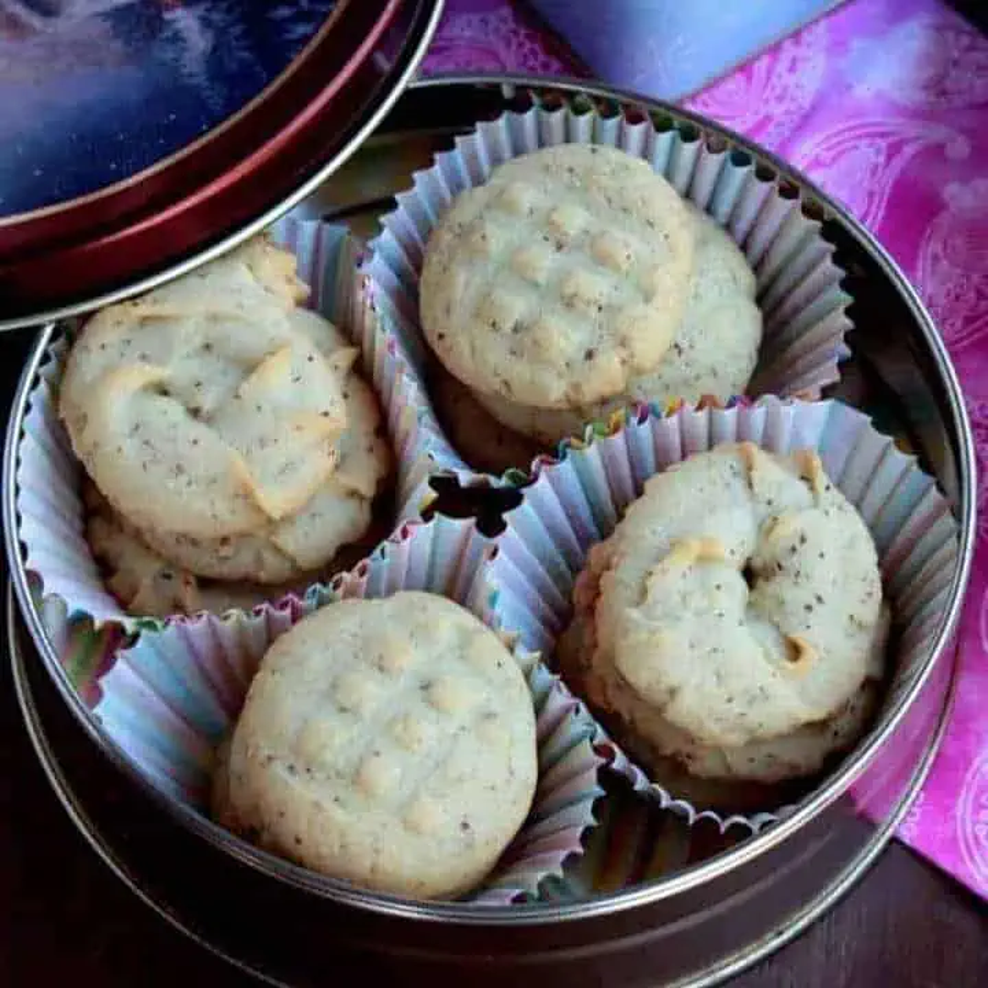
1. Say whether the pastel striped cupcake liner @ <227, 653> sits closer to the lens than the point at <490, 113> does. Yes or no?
yes
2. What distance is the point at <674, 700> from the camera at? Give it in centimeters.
approx. 31.3 centimeters
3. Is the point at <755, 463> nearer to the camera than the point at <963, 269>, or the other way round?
the point at <755, 463>
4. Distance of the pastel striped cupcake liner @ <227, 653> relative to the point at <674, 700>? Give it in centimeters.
approx. 6.3 centimeters
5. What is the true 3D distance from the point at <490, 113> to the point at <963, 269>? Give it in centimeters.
approx. 8.1 centimeters
